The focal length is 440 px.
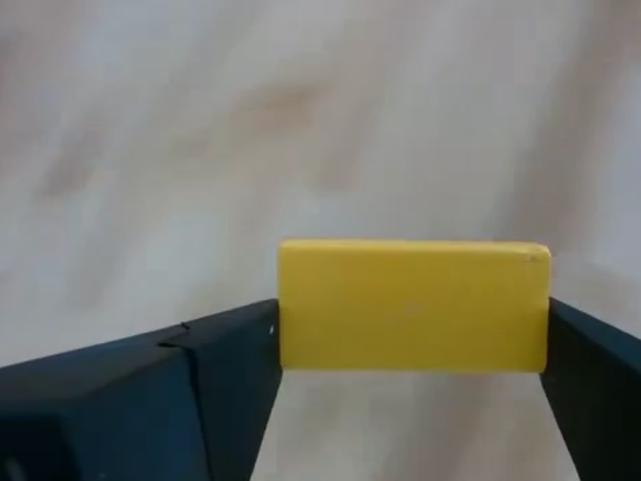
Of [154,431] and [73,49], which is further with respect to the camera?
[73,49]

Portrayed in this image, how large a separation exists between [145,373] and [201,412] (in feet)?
0.04

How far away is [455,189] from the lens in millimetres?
200

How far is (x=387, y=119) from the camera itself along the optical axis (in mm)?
199

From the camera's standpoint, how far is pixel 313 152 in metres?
0.20

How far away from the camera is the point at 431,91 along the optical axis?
20.2 cm

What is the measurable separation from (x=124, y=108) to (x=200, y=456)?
16.3 cm

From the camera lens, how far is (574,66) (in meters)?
0.21

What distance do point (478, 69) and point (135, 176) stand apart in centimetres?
16.3

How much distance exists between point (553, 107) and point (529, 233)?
0.07 metres

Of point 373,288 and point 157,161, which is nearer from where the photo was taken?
point 373,288

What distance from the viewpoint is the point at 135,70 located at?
7.55 inches

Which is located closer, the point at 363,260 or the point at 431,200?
the point at 363,260

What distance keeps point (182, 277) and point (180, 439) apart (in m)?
0.13

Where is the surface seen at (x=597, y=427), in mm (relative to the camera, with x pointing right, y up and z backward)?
(51, -34, -75)

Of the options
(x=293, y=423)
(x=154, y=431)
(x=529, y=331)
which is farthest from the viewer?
(x=293, y=423)

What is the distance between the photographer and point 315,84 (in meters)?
0.20

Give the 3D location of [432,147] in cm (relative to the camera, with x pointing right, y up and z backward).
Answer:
(5.3, 4.3, -20.0)

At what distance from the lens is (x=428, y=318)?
9.2 cm

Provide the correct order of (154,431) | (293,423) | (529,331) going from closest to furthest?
(154,431) < (529,331) < (293,423)

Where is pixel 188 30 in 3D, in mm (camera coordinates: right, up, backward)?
(-56, 90, -195)

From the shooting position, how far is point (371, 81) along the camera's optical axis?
200 mm

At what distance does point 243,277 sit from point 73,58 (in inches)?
4.45
